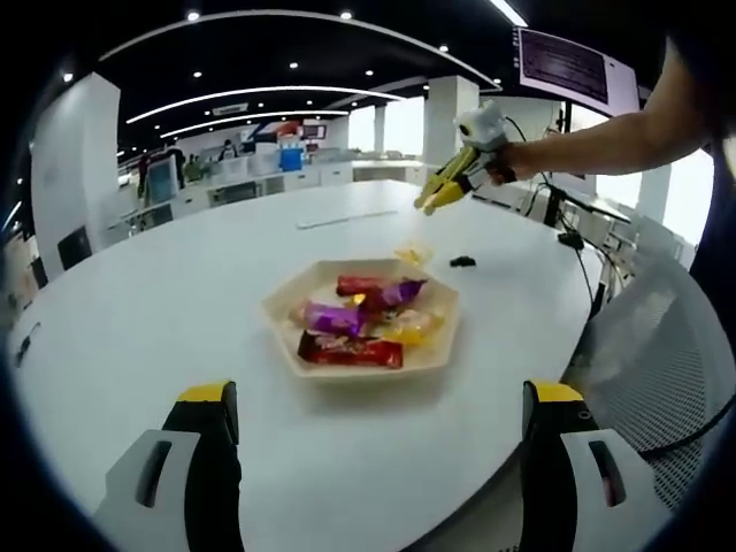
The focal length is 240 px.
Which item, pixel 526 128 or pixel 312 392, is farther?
pixel 526 128

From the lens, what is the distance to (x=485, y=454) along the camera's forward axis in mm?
134

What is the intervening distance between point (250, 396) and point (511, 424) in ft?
0.74

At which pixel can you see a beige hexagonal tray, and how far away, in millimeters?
[283,308], 260 millimeters

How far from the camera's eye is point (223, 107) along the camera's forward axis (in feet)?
12.85

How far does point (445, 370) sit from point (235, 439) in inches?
7.50

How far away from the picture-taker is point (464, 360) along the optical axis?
222mm

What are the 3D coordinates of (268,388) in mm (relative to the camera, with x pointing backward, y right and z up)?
(-187, -98, -97)

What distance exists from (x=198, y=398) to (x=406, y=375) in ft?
0.53

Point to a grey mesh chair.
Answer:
[656, 345]

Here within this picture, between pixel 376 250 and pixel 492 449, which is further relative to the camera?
pixel 376 250

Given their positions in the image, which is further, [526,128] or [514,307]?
[526,128]

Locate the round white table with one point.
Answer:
(138, 299)

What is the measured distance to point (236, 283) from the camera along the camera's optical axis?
0.34 metres

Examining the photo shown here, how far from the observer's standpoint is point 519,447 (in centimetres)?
13.3

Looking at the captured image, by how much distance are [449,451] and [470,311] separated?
18.7cm

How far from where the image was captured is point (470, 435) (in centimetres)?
15.1

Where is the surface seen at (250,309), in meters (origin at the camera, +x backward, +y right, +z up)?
(-0.285, -0.166, -0.040)

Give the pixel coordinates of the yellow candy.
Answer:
(411, 255)

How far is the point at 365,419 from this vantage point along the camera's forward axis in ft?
0.55

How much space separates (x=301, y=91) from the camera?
174.01 inches
